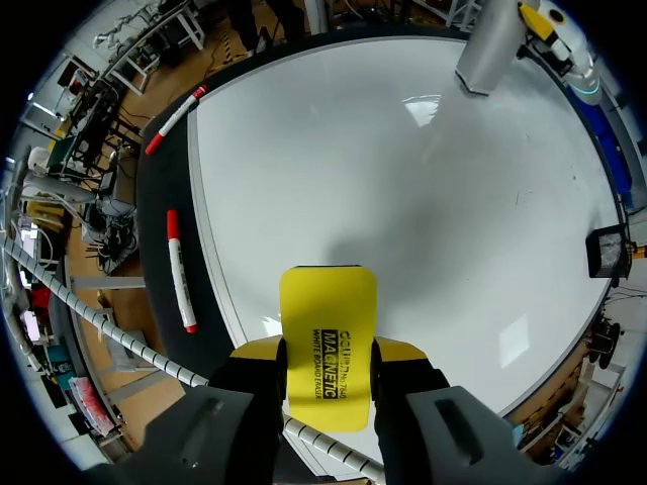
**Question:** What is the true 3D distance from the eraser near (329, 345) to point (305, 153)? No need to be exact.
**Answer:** 0.18 m

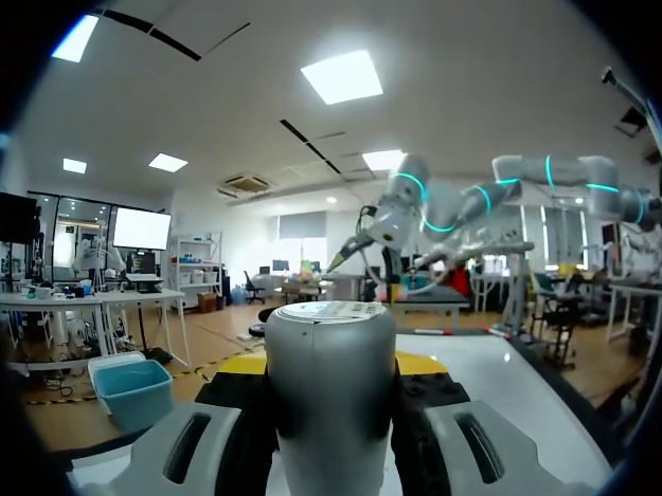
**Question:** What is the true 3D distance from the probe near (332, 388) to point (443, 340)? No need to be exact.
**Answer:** 0.70 m

